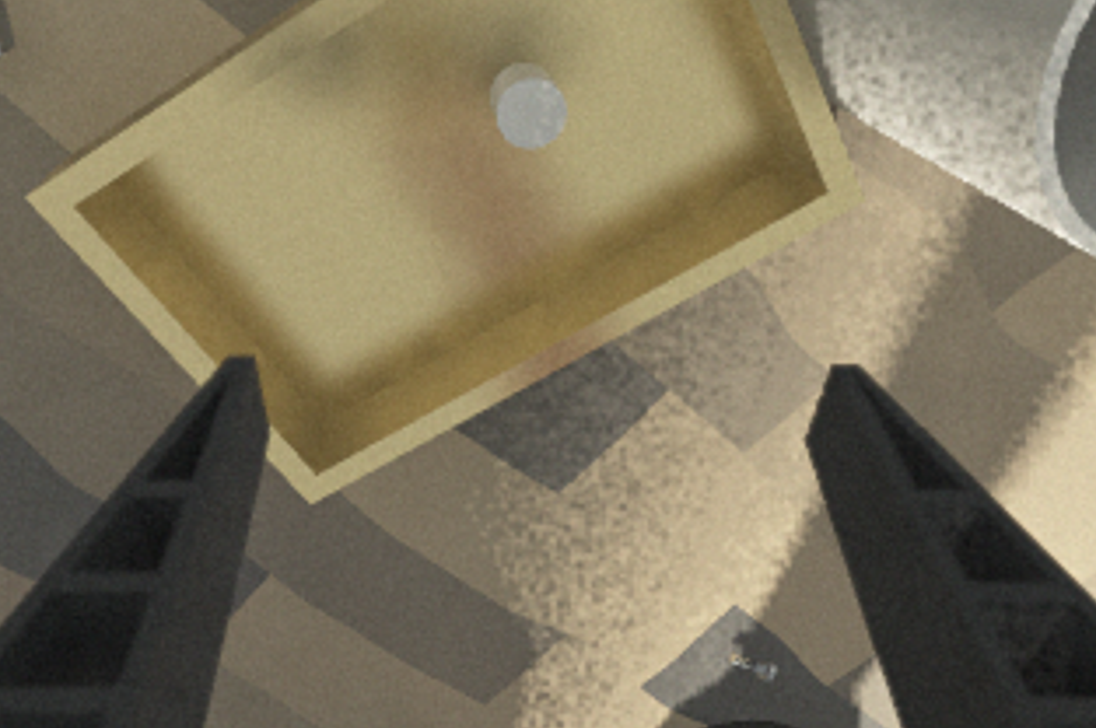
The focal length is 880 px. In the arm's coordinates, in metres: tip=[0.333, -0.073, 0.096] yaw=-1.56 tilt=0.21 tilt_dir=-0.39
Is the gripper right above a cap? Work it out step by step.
Cap: at (526, 106)
Going straight down, the gripper lands at: (471, 139)
Offset right in the picture: about 0.012 m
Offset up in the picture: about 0.014 m
Picture right, in the arm's axes = (cos(yaw), sin(yaw)) = (cos(-1.56), sin(-1.56)) = (0.011, -1.000)
Picture up, in the arm's axes = (-sin(yaw), cos(yaw)) = (1.000, 0.011)
Move = offset right * picture right + offset up * picture up = 0.012 * (0.011, -1.000) + 0.014 * (1.000, 0.011) = (0.014, -0.012) m
Goal = tip + move = (0.333, -0.073) + (0.014, -0.012) = (0.347, -0.085) m
Length of the move = sqrt(0.014^2 + (-0.012)^2) = 0.018 m
Lined up (within 0.02 m)? 0.018 < 0.02, so yes
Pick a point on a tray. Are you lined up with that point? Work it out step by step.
Tray: at (407, 169)
Going straight down, the gripper lands at: (471, 139)
Offset right in the picture: about -0.017 m
Offset up in the picture: about -0.008 m
Picture right, in the arm's axes = (cos(yaw), sin(yaw)) = (cos(-1.56), sin(-1.56)) = (0.011, -1.000)
Picture up, in the arm's axes = (-sin(yaw), cos(yaw)) = (1.000, 0.011)
Move = offset right * picture right + offset up * picture up = -0.017 * (0.011, -1.000) + (-0.008) * (1.000, 0.011) = (-0.008, 0.017) m
Goal = tip + move = (0.333, -0.073) + (-0.008, 0.017) = (0.325, -0.056) m
Length of the move = sqrt((-0.008)^2 + 0.017^2) = 0.019 m
Lined up (within 0.02 m)? 0.019 < 0.02, so yes
